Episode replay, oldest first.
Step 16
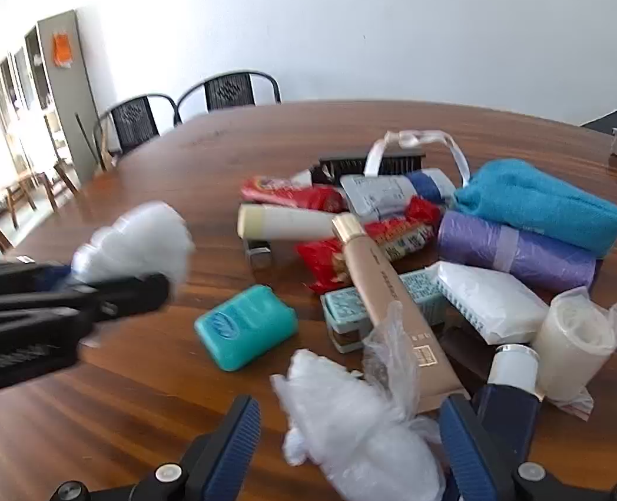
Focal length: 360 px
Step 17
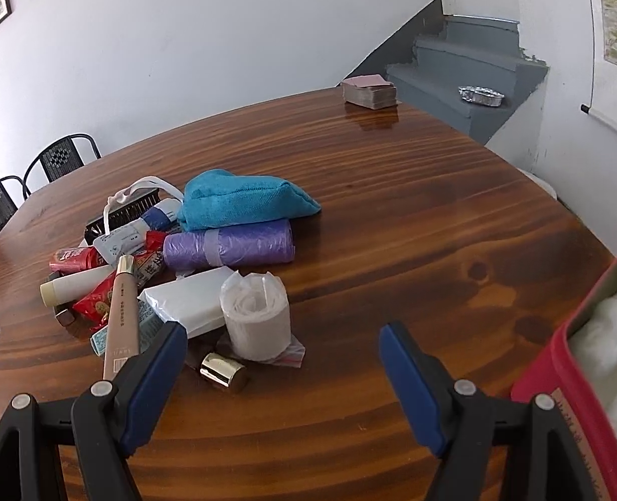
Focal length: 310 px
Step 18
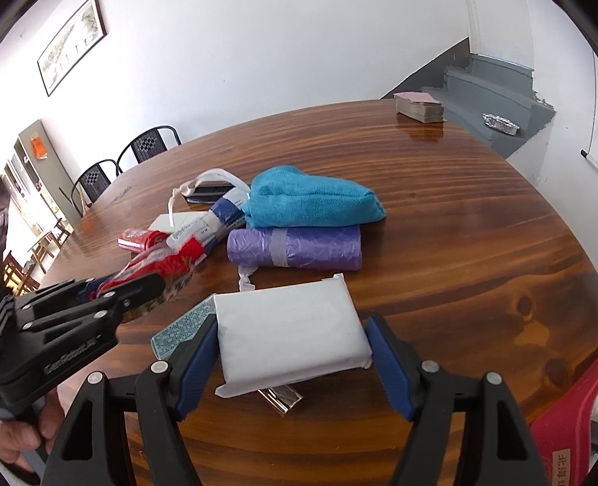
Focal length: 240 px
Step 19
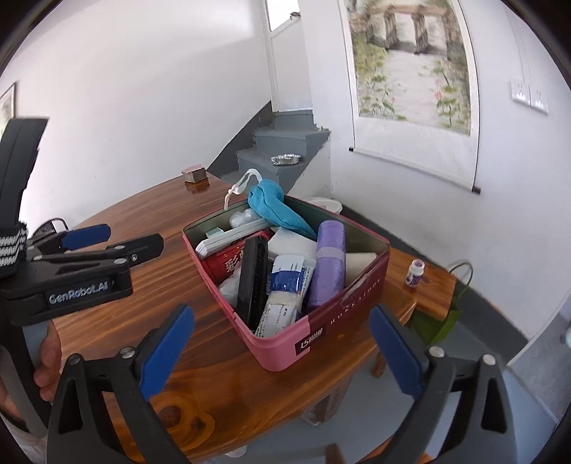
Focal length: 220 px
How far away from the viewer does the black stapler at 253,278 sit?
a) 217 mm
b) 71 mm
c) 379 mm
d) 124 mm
a) 217 mm
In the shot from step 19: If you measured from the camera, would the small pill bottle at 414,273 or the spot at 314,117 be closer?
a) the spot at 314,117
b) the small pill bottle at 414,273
b) the small pill bottle at 414,273
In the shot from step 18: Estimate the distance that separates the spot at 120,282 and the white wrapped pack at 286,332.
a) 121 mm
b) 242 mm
a) 121 mm
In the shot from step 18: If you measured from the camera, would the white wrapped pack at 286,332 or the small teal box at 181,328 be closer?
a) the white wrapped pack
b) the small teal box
a) the white wrapped pack
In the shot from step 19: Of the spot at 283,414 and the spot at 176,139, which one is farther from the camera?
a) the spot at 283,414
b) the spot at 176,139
b) the spot at 176,139
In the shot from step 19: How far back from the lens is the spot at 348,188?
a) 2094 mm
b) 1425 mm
b) 1425 mm
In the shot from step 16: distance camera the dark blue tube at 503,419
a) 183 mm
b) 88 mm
b) 88 mm
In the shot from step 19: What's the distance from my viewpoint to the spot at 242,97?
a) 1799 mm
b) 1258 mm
a) 1799 mm
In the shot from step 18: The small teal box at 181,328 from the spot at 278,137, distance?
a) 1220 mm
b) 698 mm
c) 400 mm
c) 400 mm
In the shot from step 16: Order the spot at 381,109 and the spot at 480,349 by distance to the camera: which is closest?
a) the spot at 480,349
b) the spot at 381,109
a) the spot at 480,349
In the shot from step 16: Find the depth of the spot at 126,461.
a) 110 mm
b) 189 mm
a) 110 mm
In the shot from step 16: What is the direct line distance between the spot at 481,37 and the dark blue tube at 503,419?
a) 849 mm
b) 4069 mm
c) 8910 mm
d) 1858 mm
d) 1858 mm
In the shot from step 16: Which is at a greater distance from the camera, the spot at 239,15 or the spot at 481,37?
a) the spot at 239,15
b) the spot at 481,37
a) the spot at 239,15
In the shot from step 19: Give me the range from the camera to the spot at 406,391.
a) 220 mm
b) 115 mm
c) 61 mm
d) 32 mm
c) 61 mm
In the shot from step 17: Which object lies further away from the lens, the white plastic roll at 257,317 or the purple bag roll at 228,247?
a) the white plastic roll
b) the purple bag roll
b) the purple bag roll
